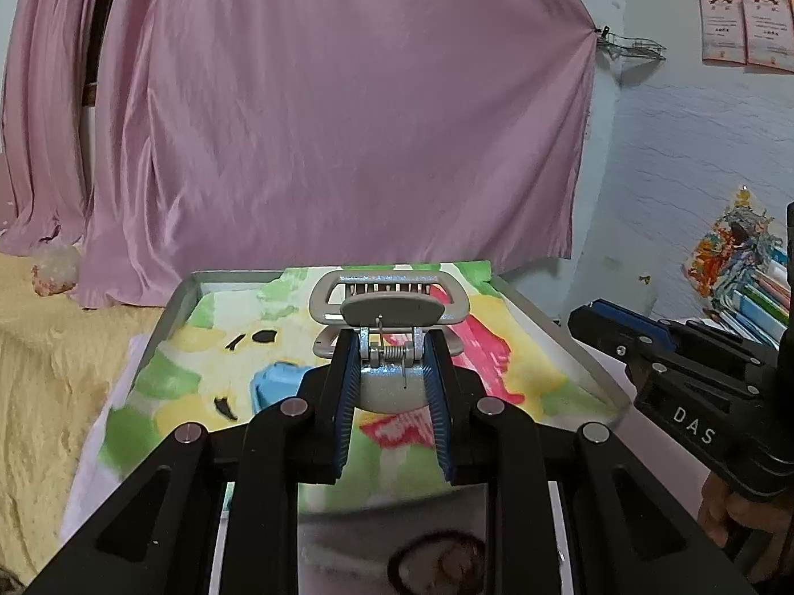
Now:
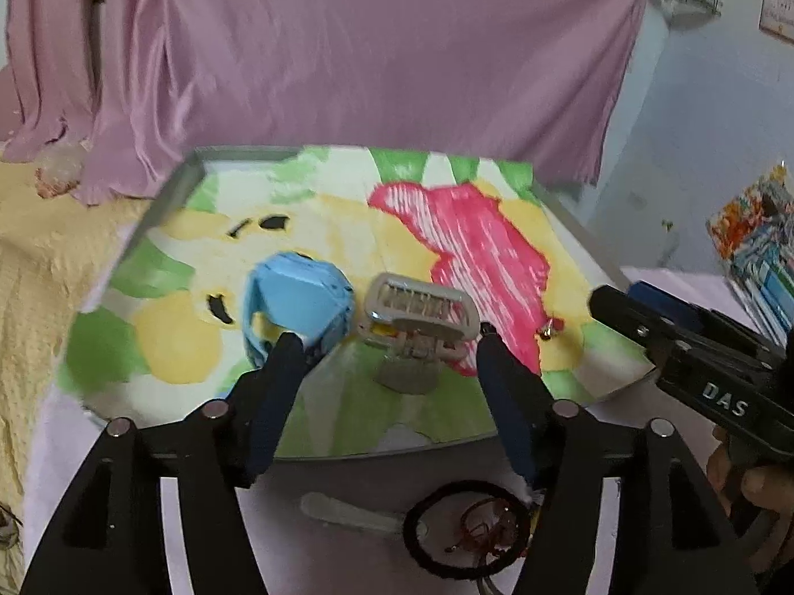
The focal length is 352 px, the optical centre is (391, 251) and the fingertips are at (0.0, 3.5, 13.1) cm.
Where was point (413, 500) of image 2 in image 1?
[393, 549]
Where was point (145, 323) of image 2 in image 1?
[165, 419]
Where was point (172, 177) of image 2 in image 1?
[173, 297]
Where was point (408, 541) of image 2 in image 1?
[392, 580]
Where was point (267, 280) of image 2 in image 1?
[264, 386]
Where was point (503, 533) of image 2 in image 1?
[474, 570]
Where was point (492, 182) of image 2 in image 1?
[454, 283]
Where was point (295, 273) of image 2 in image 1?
[287, 378]
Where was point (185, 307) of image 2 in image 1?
[197, 407]
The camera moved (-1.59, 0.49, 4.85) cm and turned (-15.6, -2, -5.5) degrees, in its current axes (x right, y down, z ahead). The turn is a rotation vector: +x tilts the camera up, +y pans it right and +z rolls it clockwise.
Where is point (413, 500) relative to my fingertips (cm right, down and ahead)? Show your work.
Match in image 1: (393, 549)
Lens distortion: too large to triangulate
Depth by eye ≈ 13.0 cm
Right of the camera ≈ 1.0 cm
Down from the camera ≈ 11.3 cm
From the fingertips = (right, down, depth) − fingertips = (1.0, 11.3, 13.0) − (0.0, 3.5, 13.1) = (1.0, 7.8, -0.1) cm
If I closed now, would that point be between the fingertips? no
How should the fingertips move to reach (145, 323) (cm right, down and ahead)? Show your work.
Match in image 1: (165, 419)
Lens distortion: too large to triangulate
Depth by eye ≈ 15.3 cm
Right of the camera ≈ -13.2 cm
Down from the camera ≈ 3.9 cm
From the fingertips = (right, down, depth) − fingertips = (-13.2, 3.9, 15.3) − (0.0, 3.5, 13.1) = (-13.2, 0.4, 2.2) cm
If I closed now, would that point be between the fingertips? no
